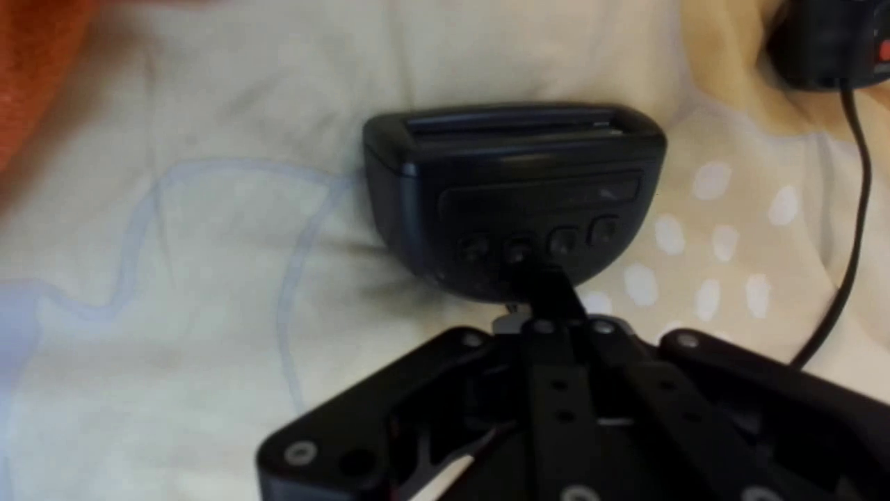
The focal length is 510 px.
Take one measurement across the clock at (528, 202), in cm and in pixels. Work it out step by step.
Actual size ≈ 8.8 cm
Opposite edges: (371, 206), (651, 200)
Size in pixels = √((651 - 371)² + (206 - 200)²) = 280 px
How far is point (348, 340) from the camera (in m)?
0.174
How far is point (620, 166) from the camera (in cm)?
15.2
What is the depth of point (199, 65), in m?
0.144
